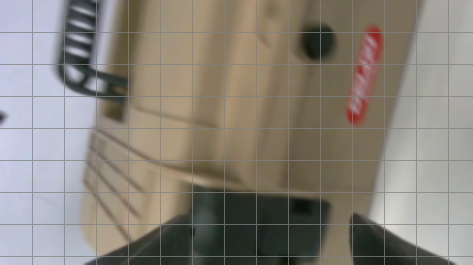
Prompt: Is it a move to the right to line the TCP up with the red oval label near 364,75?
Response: yep

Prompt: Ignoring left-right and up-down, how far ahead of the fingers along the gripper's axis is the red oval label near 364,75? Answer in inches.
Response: 6.4 inches

